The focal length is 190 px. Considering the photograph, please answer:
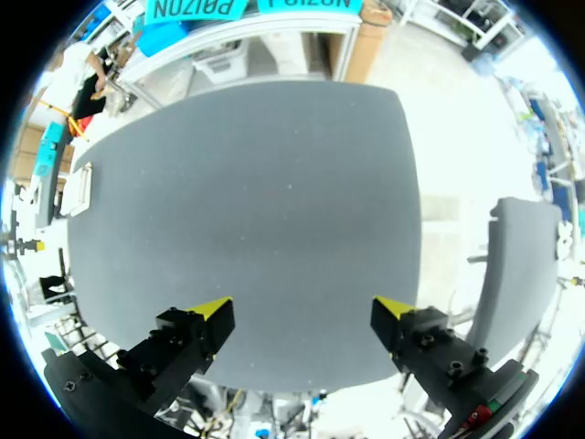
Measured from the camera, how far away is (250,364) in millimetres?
327

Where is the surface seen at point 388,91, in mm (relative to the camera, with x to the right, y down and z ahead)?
(196, -308, 329)

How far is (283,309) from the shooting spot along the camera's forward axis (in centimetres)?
32.7

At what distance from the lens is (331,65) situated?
0.903m

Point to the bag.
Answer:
(79,190)

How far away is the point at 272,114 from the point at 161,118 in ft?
0.968

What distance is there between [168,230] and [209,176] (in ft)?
0.463

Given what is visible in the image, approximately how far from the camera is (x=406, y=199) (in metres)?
0.328

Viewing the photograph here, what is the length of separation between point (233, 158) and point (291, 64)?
40.67 inches

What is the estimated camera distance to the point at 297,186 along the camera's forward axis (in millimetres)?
328

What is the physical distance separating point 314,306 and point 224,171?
29.6 cm

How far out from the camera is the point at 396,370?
12.80 inches

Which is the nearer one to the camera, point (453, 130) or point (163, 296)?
point (163, 296)

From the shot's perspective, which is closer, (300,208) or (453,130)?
(300,208)

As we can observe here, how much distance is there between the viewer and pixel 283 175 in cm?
32.8

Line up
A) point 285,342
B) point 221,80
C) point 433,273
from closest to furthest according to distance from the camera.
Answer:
1. point 285,342
2. point 221,80
3. point 433,273

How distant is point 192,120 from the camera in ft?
1.074

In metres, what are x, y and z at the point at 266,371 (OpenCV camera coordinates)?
(-0.077, 0.306, 0.326)
